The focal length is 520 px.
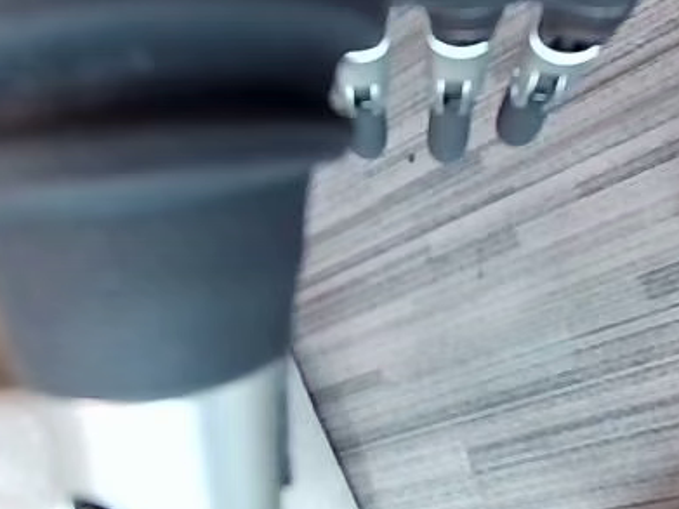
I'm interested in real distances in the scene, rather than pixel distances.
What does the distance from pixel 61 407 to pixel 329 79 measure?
67 millimetres

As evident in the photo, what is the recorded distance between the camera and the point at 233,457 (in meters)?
0.100

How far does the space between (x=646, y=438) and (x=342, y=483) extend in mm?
355

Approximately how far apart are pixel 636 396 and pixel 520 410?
118mm

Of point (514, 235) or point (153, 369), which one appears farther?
point (514, 235)

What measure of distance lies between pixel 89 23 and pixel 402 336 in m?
0.602

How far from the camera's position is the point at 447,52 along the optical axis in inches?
5.40

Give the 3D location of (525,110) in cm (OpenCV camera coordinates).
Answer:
(5.5, -4.3, 15.5)

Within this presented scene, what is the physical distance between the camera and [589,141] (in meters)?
0.537

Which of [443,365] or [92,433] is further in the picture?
[443,365]

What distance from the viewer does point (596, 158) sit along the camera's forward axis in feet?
1.752

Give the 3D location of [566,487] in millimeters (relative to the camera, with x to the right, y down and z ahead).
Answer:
(246, 252, 543)

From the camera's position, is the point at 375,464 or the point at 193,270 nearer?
the point at 193,270

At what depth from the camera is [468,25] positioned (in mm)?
123

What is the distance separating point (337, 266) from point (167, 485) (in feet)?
1.896

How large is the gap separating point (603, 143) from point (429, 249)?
8.46 inches

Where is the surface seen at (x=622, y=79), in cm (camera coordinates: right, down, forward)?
(28.7, -17.7, 52.4)

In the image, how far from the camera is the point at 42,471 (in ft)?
1.469

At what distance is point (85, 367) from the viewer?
3.05 inches

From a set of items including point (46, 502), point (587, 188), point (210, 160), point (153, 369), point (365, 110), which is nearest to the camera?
point (210, 160)

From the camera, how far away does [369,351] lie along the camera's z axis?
2.141ft

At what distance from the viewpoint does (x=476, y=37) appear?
130mm

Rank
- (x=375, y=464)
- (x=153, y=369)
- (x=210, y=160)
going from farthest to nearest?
(x=375, y=464) → (x=153, y=369) → (x=210, y=160)
